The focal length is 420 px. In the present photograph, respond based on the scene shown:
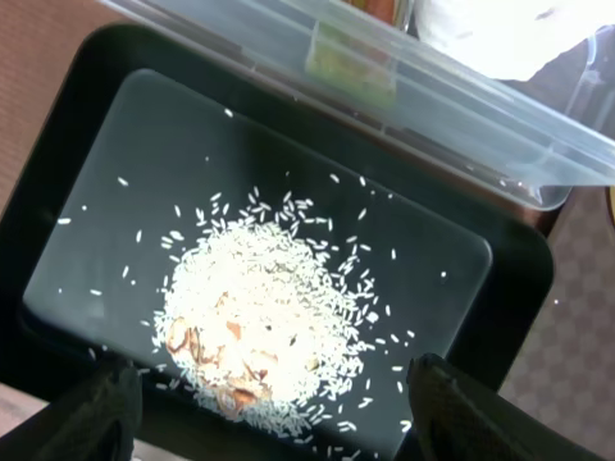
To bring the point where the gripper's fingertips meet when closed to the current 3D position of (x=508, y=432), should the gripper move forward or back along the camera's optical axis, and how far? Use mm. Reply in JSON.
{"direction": "back", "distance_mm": 32}

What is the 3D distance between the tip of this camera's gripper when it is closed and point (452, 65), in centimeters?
12.3

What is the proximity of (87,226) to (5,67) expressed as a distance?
9.9cm

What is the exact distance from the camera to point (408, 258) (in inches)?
10.24

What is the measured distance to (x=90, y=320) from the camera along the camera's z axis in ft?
0.753

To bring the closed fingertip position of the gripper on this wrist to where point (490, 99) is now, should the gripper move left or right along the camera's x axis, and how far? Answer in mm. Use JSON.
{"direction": "right", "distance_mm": 76}

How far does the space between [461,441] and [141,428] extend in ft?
0.618

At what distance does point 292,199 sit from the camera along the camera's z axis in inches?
9.64

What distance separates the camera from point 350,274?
0.254 metres

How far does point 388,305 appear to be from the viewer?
26.0cm

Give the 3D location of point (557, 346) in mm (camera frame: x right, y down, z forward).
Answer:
(161, 75, 282)

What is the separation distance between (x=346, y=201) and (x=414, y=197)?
4.1 cm

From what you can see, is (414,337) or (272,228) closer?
(272,228)

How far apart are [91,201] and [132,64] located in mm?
80

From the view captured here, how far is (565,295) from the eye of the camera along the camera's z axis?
0.921ft

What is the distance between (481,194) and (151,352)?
0.719 feet

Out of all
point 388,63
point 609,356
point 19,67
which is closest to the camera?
point 388,63

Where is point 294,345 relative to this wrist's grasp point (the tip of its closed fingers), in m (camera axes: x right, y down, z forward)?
(0.001, 0.034, 0.150)

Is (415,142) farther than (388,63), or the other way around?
(415,142)

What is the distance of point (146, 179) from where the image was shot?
0.230 meters

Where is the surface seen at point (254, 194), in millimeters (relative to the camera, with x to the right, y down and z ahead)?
(-31, -21, 241)

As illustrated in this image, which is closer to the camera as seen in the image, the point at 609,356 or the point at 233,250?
the point at 233,250

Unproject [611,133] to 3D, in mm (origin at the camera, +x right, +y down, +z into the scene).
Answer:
(184, -59, 268)

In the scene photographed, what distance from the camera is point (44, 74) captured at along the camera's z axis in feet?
0.721

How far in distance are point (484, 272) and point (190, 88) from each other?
21.0 cm

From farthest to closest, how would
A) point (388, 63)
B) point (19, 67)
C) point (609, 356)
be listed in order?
point (609, 356)
point (19, 67)
point (388, 63)

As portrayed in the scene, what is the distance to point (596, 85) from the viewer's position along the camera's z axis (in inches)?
10.74
